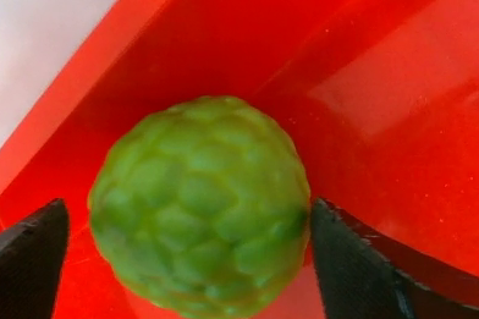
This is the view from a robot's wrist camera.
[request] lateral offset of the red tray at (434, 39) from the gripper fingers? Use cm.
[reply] Right 7.9 centimeters.
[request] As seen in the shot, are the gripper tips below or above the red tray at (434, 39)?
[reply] Below.
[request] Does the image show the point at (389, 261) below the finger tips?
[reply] Yes.
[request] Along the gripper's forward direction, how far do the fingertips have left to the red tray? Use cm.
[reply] Approximately 3.8 centimeters.
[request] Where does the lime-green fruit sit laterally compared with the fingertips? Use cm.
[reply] Right 0.5 centimeters.
